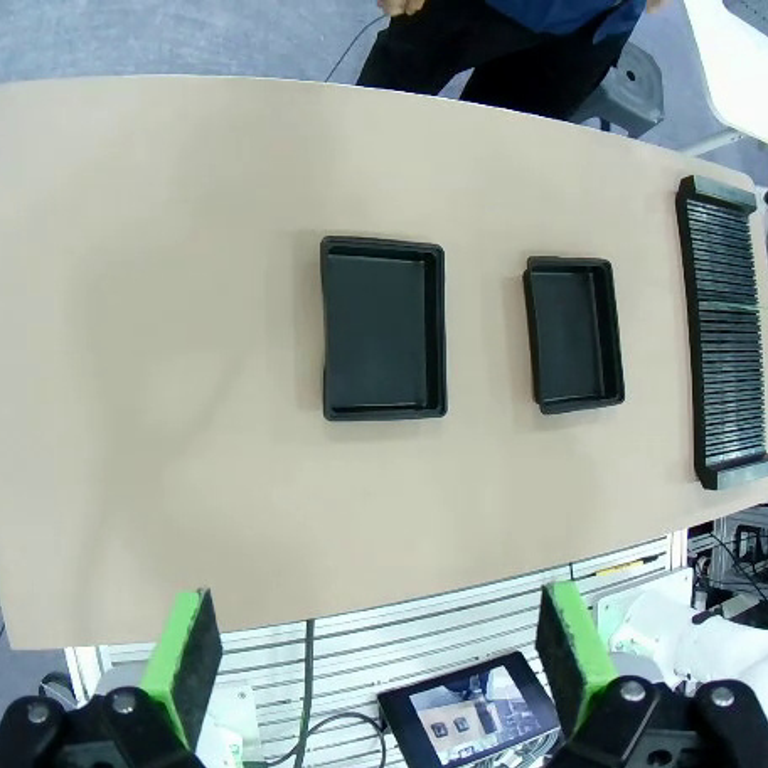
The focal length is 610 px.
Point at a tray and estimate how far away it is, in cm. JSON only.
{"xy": [383, 287], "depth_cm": 65.6}
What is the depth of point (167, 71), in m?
1.358
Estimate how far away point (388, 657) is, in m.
0.824
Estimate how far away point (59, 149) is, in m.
0.523
